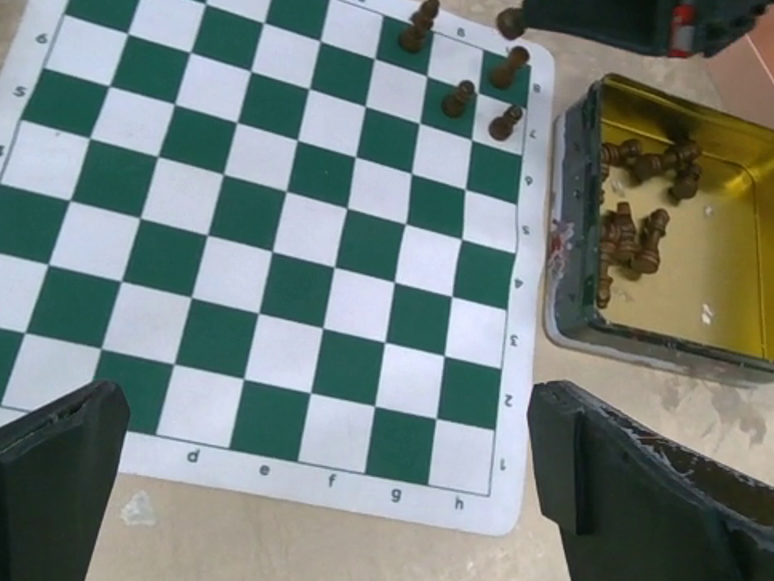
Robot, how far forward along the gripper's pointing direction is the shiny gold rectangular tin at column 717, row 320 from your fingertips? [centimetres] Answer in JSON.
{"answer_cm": 21.4}

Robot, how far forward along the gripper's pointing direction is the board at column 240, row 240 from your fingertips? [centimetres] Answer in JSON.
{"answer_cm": 19.5}

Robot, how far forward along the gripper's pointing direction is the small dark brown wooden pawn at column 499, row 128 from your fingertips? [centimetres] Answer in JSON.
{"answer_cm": 29.9}

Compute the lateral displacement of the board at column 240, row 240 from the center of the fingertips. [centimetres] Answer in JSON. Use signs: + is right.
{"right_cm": -6.6}

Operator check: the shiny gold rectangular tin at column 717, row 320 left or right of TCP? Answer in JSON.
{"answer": "right"}

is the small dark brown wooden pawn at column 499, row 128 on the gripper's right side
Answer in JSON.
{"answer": true}

